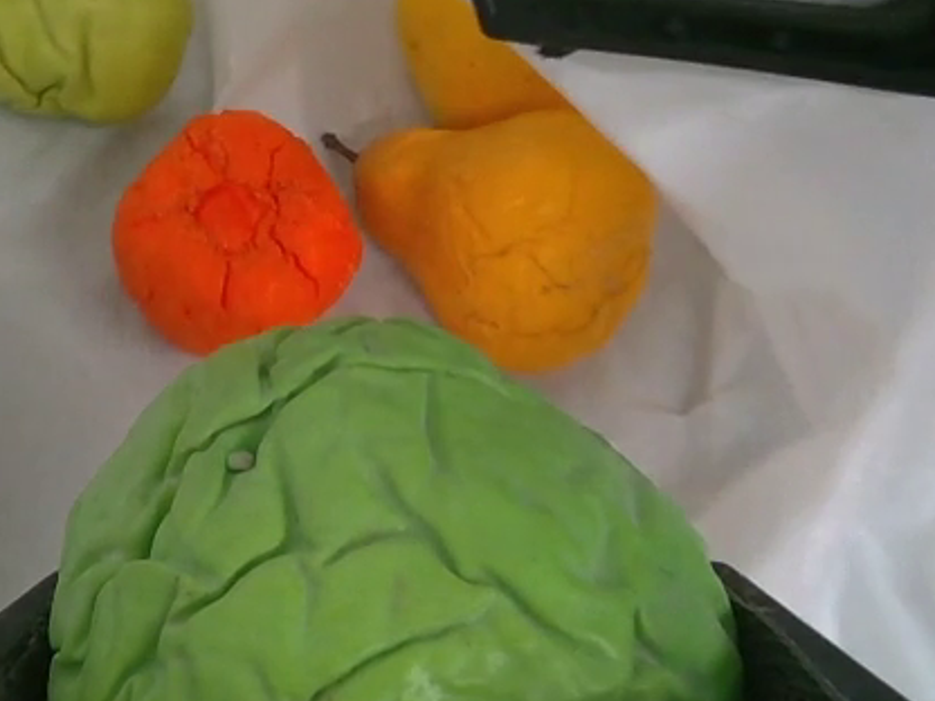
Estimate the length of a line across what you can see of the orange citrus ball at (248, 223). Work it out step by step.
Actual span: about 5.7 cm
Edge pixels: (138, 305), (322, 169)
Apparent span = sqrt((322 - 138)^2 + (305 - 169)^2) = 229 px
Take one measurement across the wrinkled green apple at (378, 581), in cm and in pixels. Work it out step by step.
Actual span: about 6.1 cm
Edge pixels: (57, 581), (720, 581)
Apparent span = 720 - 57 = 663 px
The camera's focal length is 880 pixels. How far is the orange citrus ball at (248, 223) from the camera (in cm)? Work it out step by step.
Depth = focal length * actual span / apparent span = 880 * 5.7 / 229 = 21.9 cm
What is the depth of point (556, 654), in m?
0.07
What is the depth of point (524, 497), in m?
0.07
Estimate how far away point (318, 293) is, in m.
0.22
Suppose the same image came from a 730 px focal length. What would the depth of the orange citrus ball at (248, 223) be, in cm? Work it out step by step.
Depth = focal length * actual span / apparent span = 730 * 5.7 / 229 = 18.2 cm
